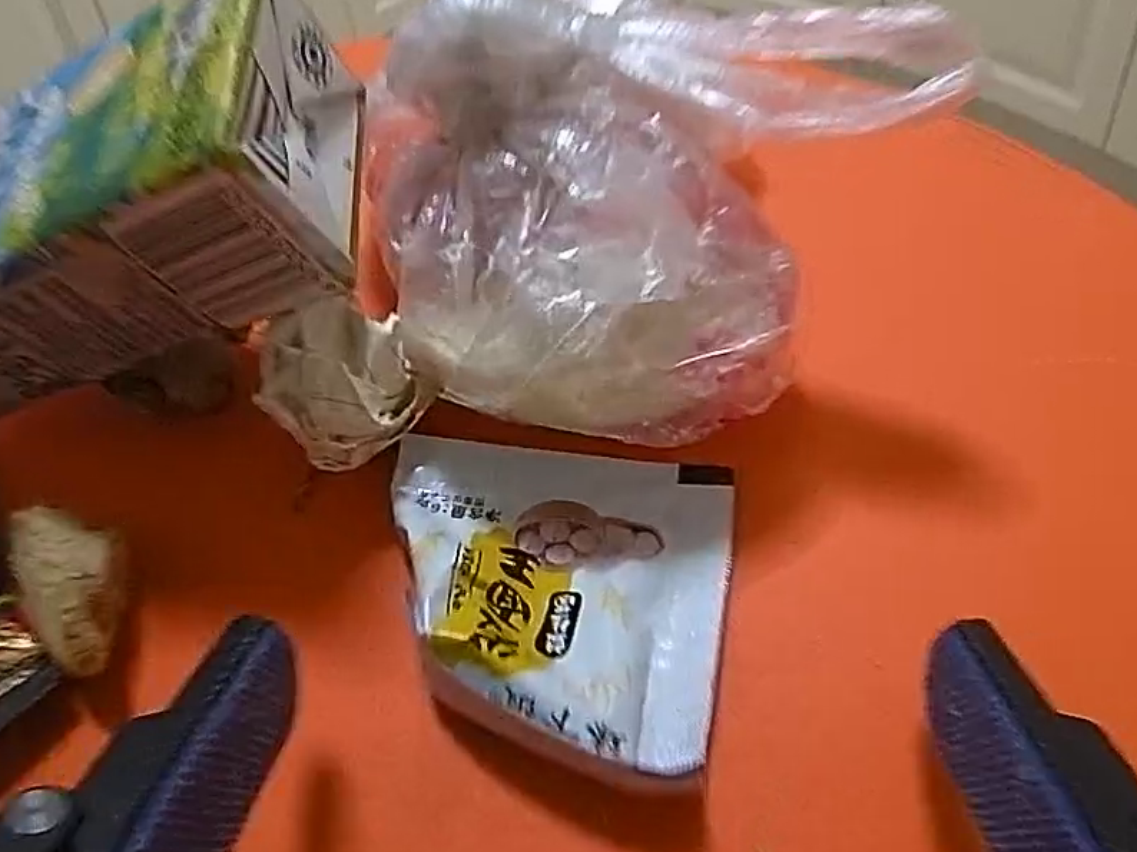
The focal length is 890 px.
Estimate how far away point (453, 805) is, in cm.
12.0
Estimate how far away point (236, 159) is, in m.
0.108
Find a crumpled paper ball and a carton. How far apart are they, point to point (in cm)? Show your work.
Crumpled paper ball: at (344, 388), depth: about 14.5 cm
Carton: at (100, 216), depth: about 11.0 cm
Gap in the image plane: about 3.7 cm
Depth gap = 14.5 - 11.0 = 3.5 cm
Straight-line distance = sqrt(gap in the image plane^2 + depth gap^2) = sqrt(3.7^2 + 3.5^2) = 5.1 cm
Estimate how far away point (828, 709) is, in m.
0.124
